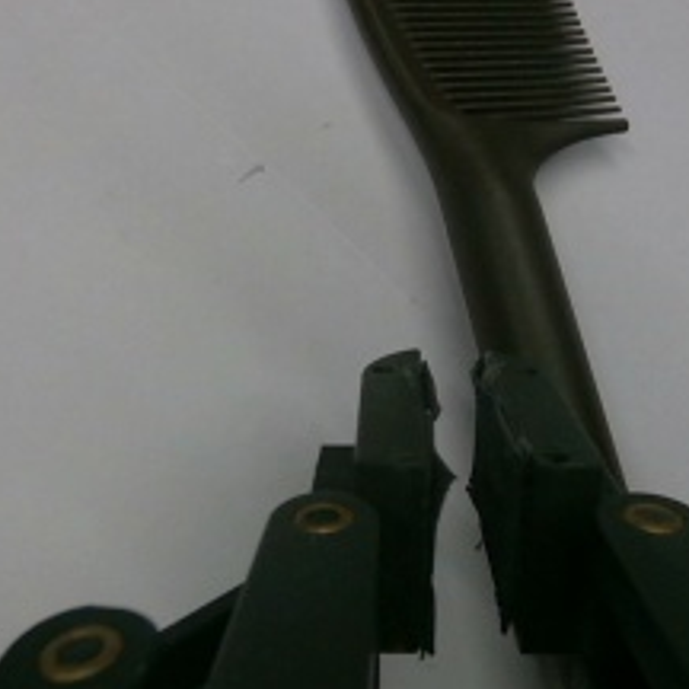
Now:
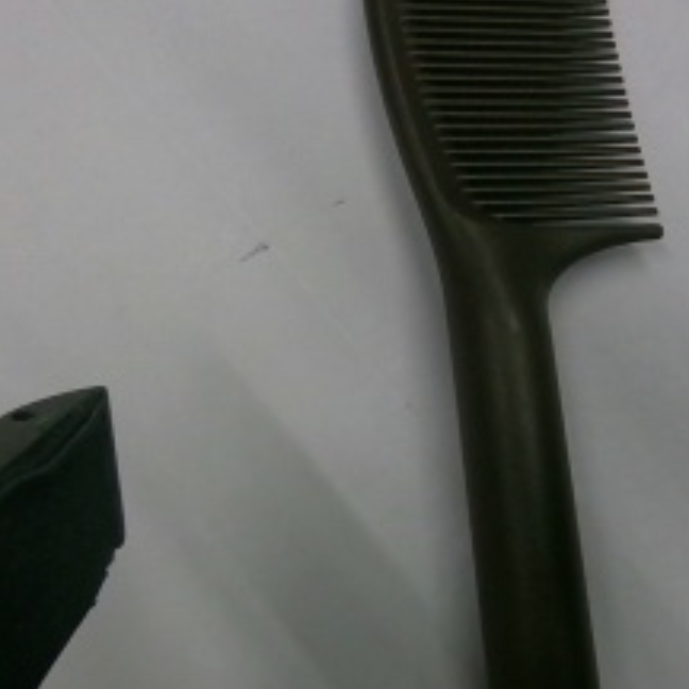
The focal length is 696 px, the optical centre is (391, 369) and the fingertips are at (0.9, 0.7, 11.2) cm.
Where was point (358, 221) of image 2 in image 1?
[347, 141]
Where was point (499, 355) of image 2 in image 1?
[491, 221]
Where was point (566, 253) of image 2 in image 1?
[544, 144]
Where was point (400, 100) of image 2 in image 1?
[377, 26]
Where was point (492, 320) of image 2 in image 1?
[483, 195]
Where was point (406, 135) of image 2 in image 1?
[386, 55]
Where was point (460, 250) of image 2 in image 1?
[445, 141]
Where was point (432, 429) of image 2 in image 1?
[439, 317]
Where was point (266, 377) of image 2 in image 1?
[273, 282]
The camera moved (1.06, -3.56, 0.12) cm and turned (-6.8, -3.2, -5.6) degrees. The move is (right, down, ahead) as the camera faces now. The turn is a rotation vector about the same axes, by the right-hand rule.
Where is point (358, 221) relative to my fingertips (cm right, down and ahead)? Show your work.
In image 1: (347, 141)
Lens distortion: small
With the camera's turn undone = (347, 141) rotated by (6.8, 3.2, 5.6) degrees = (412, 44)
Shift in y = 44 - 221 = -177 px
Pixels from centre = 44 - 369 = -325 px
Depth = (focal length × move down - pixels from centre × move ahead) / shift = (696 × (-3.56) - (-325) × 0.12) / (-177) = (-2477.76 - (-39)) / (-177) = -2438.76 / (-177) = 13.8 cm
Right of the camera = (x - centre x) × depth / focal length = (358 - 391) × 13.8 / 696 = -0.7 cm
Down from the camera = (y - centre y) × depth / focal length = (221 - 369) × 13.8 / 696 = -2.9 cm
From the fingertips = (right, down, depth) - fingertips = (-0.7, -2.9, 13.8) - (0.9, 0.7, 11.2) = (-1.6, -3.6, 2.6) cm
Would the fingertips close on that exact spot? no
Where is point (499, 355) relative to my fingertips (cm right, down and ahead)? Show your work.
In image 1: (491, 221)
Lens distortion: small
With the camera's turn undone = (491, 221) rotated by (6.8, 3.2, 5.6) degrees = (554, 143)
Shift in y = 143 - 355 = -212 px
Pixels from centre = 143 - 369 = -226 px
Depth = (focal length × move down - pixels from centre × move ahead) / shift = (696 × (-3.56) - (-226) × 0.12) / (-212) = (-2477.76 - (-27.12)) / (-212) = -2450.64 / (-212) = 11.6 cm
Right of the camera = (x - centre x) × depth / focal length = (499 - 391) × 11.6 / 696 = 1.8 cm
Down from the camera = (y - centre y) × depth / focal length = (355 - 369) × 11.6 / 696 = -0.2 cm
From the fingertips = (right, down, depth) - fingertips = (1.8, -0.2, 11.6) - (0.9, 0.7, 11.2) = (0.9, -0.9, 0.4) cm
Would the fingertips close on that exact spot? maybe
